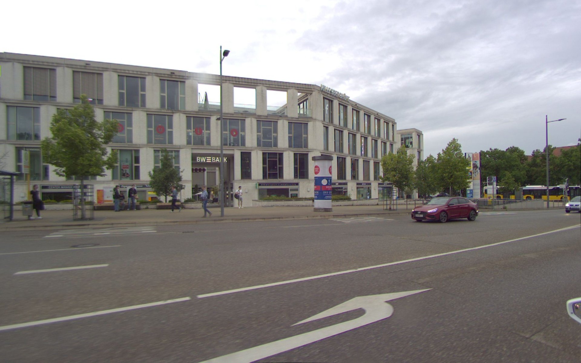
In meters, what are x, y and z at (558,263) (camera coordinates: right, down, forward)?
(5.34, 1.53, 5.98)

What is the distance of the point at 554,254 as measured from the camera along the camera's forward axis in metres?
6.76

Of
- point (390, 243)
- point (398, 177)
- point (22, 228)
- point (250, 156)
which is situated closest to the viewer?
point (390, 243)

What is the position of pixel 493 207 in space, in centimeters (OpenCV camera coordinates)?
(1886, 219, 2802)

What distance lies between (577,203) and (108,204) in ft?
126

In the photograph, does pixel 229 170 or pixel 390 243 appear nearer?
pixel 390 243

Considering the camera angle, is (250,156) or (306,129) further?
(306,129)

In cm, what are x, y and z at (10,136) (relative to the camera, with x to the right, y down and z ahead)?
(-2841, -451, 2996)

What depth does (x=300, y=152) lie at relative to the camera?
41222mm

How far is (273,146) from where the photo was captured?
38.4 m

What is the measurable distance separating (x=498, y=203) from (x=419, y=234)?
26.2m

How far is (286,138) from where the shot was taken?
128ft

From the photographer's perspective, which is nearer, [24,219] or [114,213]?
[24,219]

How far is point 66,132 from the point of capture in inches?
566

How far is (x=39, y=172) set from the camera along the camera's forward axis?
36452 millimetres

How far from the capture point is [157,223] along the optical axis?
15350 millimetres

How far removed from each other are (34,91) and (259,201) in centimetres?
2622

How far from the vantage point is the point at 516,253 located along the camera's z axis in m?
6.83

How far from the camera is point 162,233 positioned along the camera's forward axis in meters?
10.8

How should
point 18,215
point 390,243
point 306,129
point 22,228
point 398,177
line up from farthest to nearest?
point 306,129
point 398,177
point 18,215
point 22,228
point 390,243

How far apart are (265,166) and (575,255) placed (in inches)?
1319

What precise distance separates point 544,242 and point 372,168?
47.4 metres

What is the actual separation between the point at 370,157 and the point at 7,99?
48957 mm
